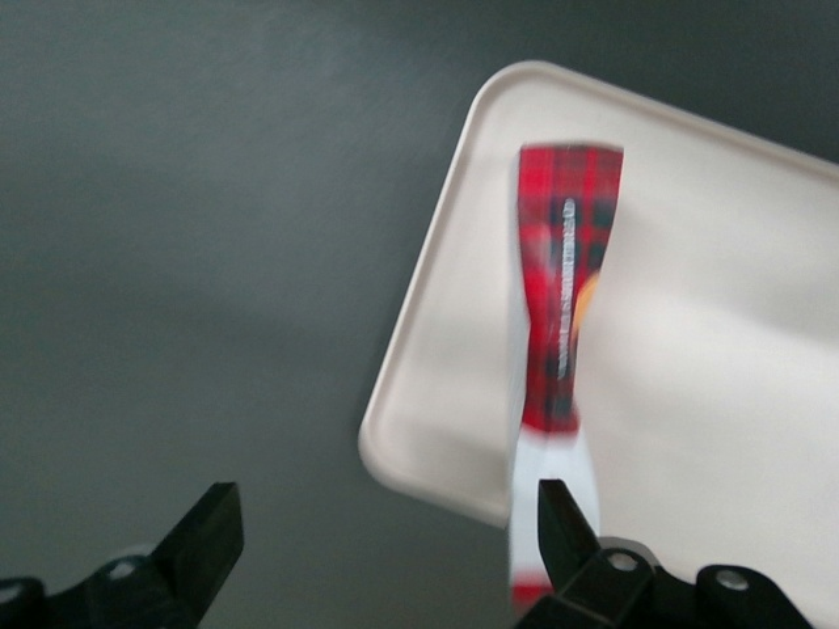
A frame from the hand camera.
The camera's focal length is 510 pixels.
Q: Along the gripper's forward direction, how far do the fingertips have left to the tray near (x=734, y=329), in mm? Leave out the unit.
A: 140
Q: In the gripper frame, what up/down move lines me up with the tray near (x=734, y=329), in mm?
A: up 25
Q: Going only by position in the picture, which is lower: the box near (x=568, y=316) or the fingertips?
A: the fingertips
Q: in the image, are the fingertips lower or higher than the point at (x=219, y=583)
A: higher
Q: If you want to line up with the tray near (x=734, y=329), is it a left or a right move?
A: right
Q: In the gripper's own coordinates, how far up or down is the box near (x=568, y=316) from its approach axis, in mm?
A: up 47
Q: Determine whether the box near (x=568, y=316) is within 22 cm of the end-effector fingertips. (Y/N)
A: Y
